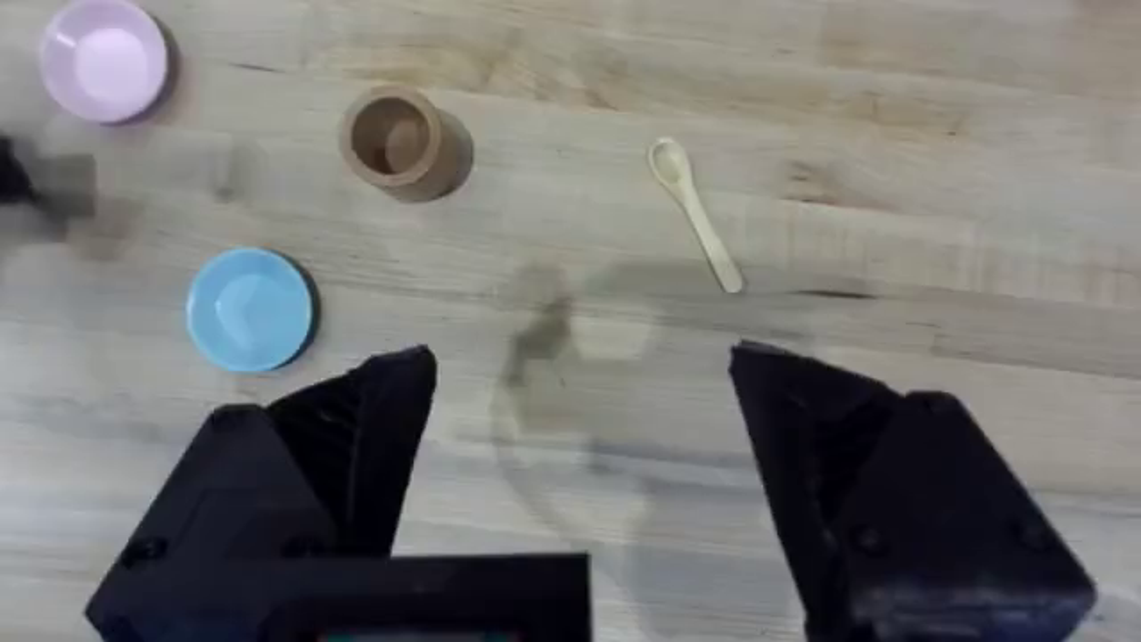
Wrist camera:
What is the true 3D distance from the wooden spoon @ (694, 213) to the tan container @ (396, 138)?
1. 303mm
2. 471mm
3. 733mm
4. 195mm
4
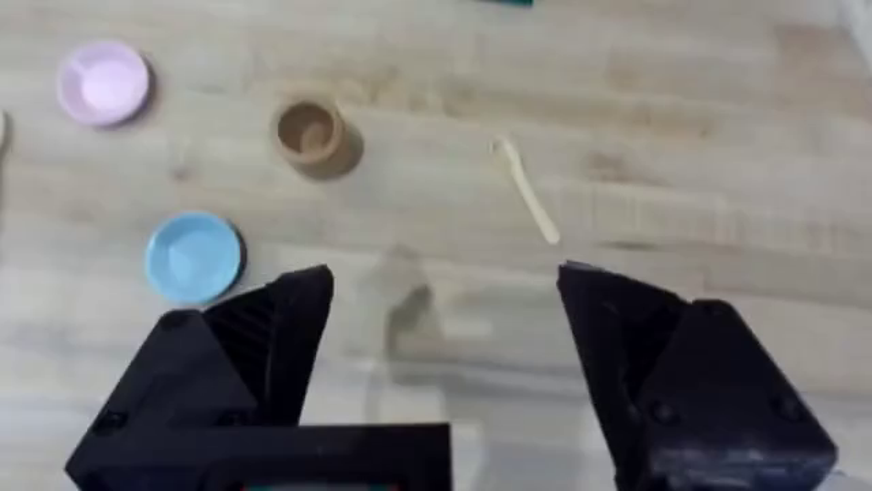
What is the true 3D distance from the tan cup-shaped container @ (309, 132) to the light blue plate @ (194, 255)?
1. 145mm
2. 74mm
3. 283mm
1
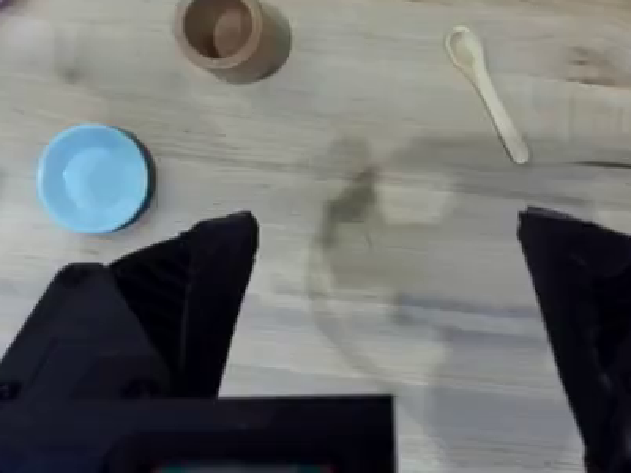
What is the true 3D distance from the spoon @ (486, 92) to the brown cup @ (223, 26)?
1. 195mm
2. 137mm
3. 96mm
1
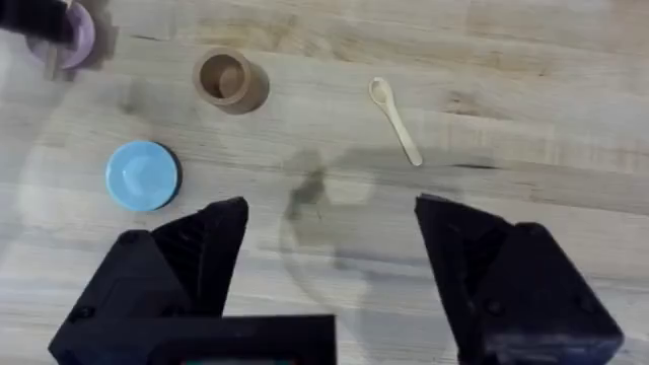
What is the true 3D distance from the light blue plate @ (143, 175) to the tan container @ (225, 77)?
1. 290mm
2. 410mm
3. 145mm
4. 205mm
3
